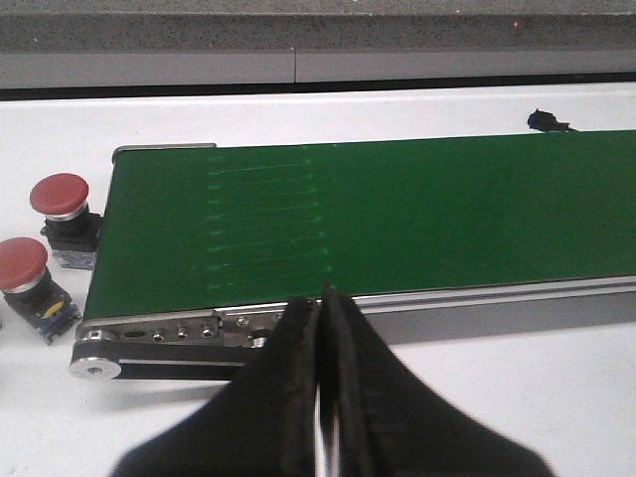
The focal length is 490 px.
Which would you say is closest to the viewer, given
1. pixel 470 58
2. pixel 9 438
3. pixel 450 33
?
pixel 9 438

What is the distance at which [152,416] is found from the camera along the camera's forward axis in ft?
1.051

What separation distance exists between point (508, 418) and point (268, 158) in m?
0.256

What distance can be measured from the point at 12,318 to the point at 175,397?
0.452 ft

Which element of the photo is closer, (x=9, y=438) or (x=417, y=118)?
(x=9, y=438)

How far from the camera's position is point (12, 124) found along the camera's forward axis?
19.53 inches

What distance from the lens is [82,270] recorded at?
39.0cm

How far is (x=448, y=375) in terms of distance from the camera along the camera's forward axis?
352mm

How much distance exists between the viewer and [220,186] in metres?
0.366

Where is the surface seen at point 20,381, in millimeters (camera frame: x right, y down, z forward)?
(-200, 110, 329)

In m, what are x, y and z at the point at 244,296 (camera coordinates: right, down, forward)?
(-0.046, 0.050, 0.304)

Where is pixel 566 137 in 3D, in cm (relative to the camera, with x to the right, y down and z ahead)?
(21.5, -6.9, 42.7)

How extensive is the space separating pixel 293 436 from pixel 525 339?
357 mm

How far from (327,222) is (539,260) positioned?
0.148 metres

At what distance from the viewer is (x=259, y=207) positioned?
0.356 m

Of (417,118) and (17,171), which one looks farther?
(417,118)

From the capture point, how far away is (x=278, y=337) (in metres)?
0.095

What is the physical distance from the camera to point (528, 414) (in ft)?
1.101

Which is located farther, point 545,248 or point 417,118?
point 417,118

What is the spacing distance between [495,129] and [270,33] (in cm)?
26.4

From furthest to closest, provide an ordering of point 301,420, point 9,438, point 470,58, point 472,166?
point 470,58 → point 472,166 → point 9,438 → point 301,420

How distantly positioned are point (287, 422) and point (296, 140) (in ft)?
1.510

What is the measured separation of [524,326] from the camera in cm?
38.1
